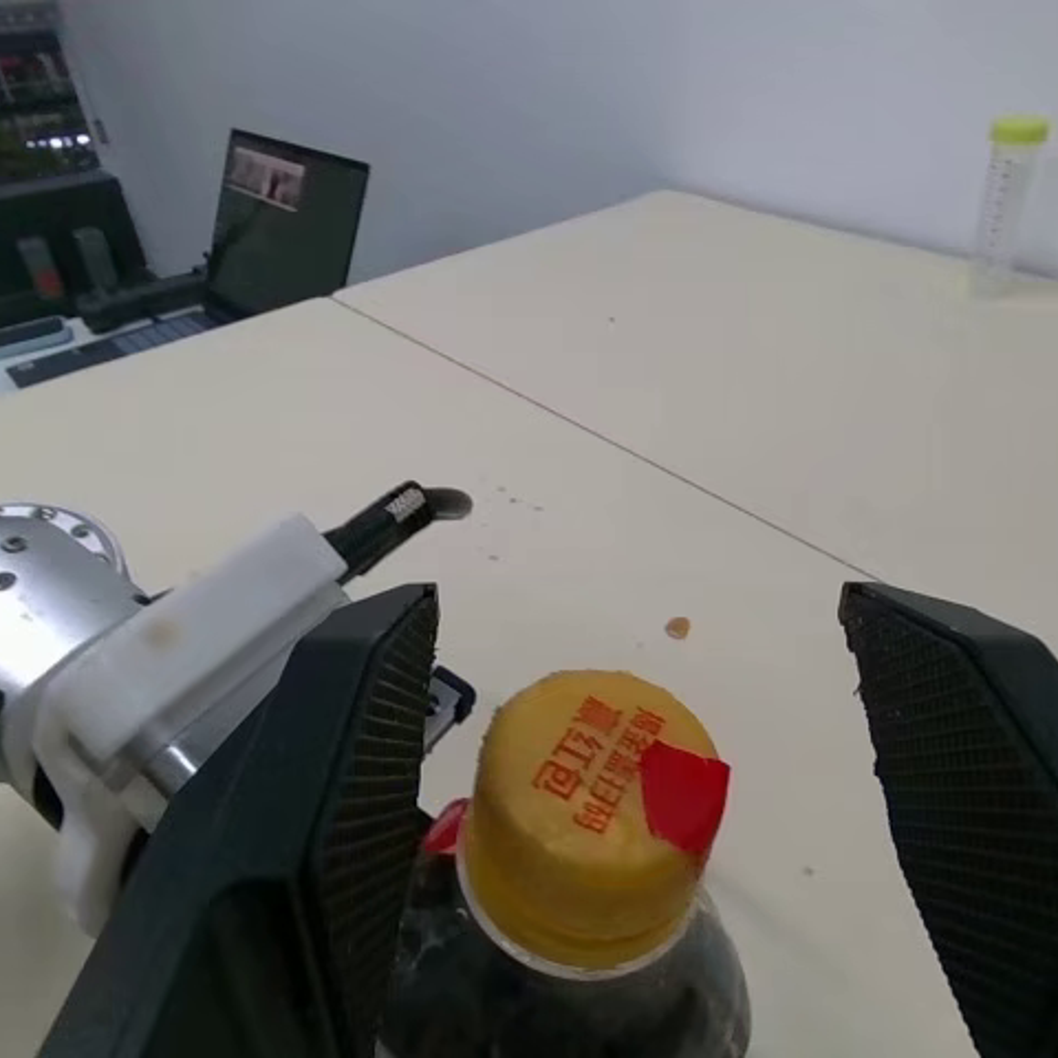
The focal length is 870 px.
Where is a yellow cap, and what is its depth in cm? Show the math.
Location: (574, 880)
Opposite edges: (555, 959), (626, 672)
Size in the image = √((626 - 555)² + (959 - 672)²) = 296 px
Physical size ≈ 3.2 cm
Distance = focal length · physical size / size in the image = 870 · 3.2 / 296 = 9.4 cm
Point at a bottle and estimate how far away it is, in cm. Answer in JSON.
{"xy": [565, 935], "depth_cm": 9.1}
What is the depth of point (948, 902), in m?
0.08
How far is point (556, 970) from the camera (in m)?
0.10
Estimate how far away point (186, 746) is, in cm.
13.3
